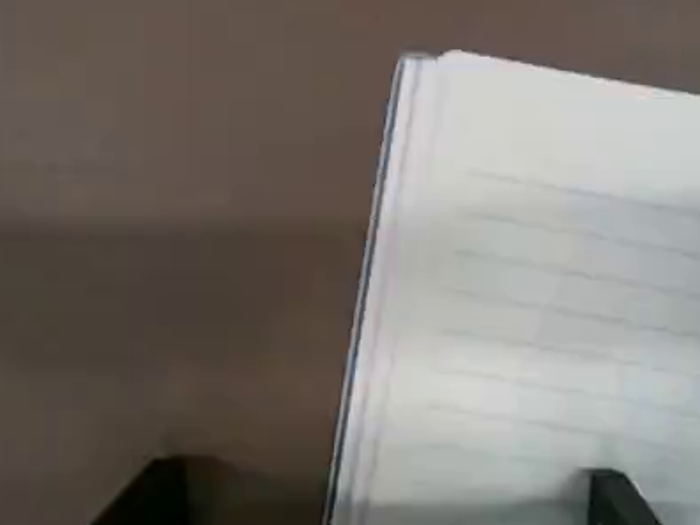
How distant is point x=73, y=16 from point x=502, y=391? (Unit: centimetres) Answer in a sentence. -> Going straight from point x=502, y=391 to point x=73, y=16 covers 11.5 centimetres.
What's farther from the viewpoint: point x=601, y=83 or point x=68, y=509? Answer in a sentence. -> Between point x=601, y=83 and point x=68, y=509, the more distant from the lens is point x=68, y=509.
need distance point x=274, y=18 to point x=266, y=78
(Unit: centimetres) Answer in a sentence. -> Point x=274, y=18 and point x=266, y=78 sit about 1.2 centimetres from each other.
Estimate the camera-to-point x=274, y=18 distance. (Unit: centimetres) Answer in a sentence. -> The range from the camera to point x=274, y=18 is 13.9 centimetres.
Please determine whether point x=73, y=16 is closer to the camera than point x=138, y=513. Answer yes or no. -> no
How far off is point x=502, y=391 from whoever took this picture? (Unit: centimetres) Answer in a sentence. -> The camera is separated from point x=502, y=391 by 13.5 centimetres.
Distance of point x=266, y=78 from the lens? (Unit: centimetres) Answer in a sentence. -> The camera is separated from point x=266, y=78 by 14.1 centimetres.
